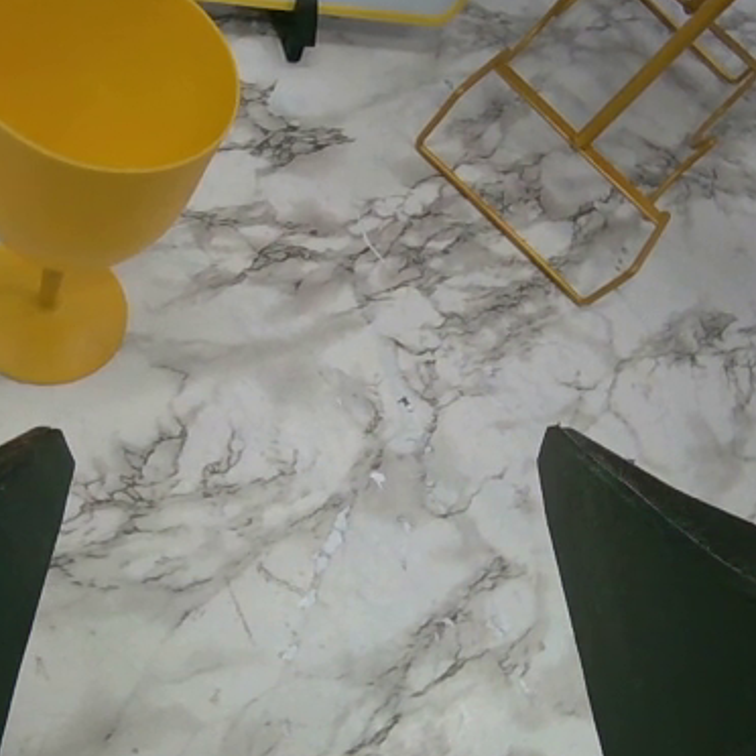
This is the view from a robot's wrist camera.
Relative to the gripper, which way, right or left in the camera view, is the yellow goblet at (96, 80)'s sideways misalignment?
left
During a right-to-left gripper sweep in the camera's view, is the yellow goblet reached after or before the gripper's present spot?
after
